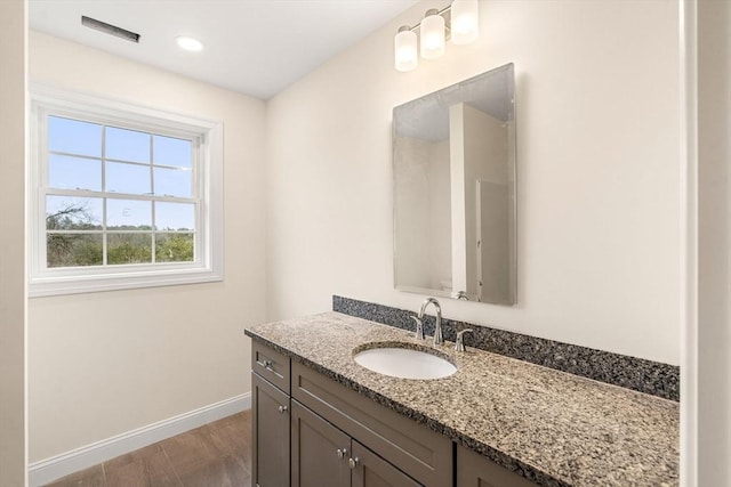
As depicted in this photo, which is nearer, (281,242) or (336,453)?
(336,453)

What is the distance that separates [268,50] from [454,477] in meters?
2.28

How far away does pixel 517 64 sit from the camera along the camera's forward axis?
133 cm

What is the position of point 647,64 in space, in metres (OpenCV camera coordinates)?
(0.86, -0.55, 1.04)

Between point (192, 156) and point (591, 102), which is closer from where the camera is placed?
point (591, 102)

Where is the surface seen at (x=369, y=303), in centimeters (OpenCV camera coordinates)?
(2, 34, 193)

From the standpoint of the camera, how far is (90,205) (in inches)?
85.3

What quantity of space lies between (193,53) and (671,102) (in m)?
2.36

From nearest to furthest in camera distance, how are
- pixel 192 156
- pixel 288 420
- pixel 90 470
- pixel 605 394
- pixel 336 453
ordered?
pixel 605 394
pixel 336 453
pixel 288 420
pixel 90 470
pixel 192 156

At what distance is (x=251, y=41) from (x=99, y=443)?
2.58m

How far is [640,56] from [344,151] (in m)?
1.42

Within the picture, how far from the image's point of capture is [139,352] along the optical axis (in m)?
2.24

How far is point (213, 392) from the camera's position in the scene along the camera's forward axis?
8.39 feet

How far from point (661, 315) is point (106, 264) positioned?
2838 millimetres

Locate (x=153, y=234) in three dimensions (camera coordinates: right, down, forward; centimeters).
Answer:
(-150, -6, 241)

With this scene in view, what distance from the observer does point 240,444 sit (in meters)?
2.27

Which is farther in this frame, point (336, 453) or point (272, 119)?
point (272, 119)

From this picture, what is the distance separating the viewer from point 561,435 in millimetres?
801

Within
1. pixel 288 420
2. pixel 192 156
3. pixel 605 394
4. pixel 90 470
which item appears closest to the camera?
pixel 605 394

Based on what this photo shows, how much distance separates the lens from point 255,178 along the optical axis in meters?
2.76

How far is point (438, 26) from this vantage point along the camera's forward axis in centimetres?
145

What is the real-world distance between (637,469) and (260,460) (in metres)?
1.56

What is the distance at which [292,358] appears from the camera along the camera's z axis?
141 centimetres
